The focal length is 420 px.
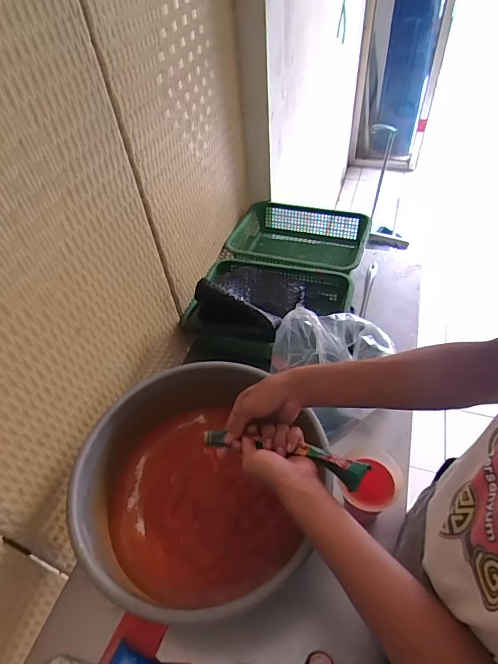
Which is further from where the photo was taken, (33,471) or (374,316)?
(374,316)

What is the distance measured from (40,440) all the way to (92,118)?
1.524 feet

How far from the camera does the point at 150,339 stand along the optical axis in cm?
83.5

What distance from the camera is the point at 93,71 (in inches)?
21.83

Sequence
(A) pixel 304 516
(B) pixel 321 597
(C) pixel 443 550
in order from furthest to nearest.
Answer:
1. (B) pixel 321 597
2. (A) pixel 304 516
3. (C) pixel 443 550

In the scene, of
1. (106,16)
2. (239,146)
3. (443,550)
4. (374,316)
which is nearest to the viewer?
(443,550)

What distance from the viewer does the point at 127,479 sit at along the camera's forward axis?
2.298ft

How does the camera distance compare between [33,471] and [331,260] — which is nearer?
[33,471]

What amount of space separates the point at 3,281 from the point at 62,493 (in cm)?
36.4

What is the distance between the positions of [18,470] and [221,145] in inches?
32.19

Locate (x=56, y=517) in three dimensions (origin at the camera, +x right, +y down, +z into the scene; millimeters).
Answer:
(-315, 304, 681)

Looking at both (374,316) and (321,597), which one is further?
(374,316)

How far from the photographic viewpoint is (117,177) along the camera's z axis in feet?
2.13

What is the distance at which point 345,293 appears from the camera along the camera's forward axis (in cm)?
101.1

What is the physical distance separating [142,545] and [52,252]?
1.457ft

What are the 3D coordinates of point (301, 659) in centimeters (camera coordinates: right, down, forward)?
(7.2, 45.4, 57.8)

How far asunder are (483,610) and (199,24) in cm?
99.2

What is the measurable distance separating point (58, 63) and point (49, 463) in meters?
0.55

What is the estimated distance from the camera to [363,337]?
2.532 ft

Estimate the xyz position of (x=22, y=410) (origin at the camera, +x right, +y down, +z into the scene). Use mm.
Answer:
(-311, 108, 573)

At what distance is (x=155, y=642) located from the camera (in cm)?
60.6

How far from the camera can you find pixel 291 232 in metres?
1.26

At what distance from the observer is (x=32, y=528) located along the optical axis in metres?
0.63
